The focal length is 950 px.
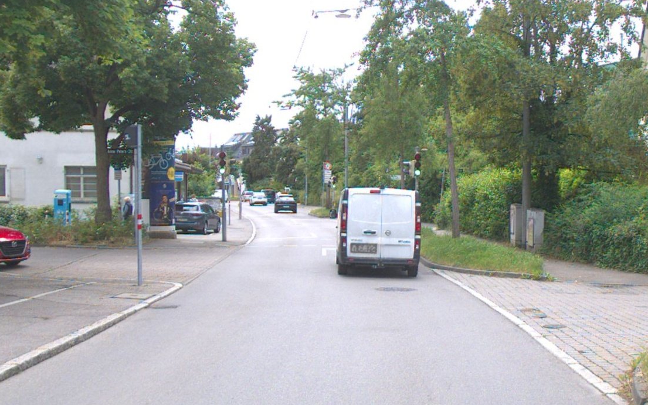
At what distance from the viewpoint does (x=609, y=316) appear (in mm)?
13613

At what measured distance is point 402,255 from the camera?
20617 millimetres

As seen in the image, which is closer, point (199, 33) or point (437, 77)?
point (437, 77)

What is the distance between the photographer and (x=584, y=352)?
1010 cm

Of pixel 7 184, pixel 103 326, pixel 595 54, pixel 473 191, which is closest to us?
pixel 103 326

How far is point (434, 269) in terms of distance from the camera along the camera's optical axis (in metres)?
23.6

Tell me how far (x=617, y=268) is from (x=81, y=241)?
17.5m

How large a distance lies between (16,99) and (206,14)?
778cm

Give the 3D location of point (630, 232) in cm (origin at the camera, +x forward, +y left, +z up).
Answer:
(2285, -758, -72)

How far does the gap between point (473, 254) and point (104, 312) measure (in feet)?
38.0

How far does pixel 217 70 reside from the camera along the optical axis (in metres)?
32.4

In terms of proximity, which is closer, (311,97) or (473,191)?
(473,191)

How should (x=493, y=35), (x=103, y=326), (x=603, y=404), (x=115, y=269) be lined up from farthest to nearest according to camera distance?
(x=493, y=35), (x=115, y=269), (x=103, y=326), (x=603, y=404)

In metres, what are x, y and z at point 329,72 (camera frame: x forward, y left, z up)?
(78.00, -0.47, 10.14)

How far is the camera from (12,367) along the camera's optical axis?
9325 mm

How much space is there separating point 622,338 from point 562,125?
75.8 feet

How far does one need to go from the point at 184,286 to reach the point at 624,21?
844 inches

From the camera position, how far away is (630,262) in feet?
75.5

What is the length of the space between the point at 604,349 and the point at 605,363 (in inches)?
38.5

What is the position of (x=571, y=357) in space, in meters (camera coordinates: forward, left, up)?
(9.73, -2.60, -1.56)

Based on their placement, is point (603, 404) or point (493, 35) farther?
point (493, 35)

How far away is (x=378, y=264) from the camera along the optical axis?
2048cm

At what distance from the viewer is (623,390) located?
801 cm
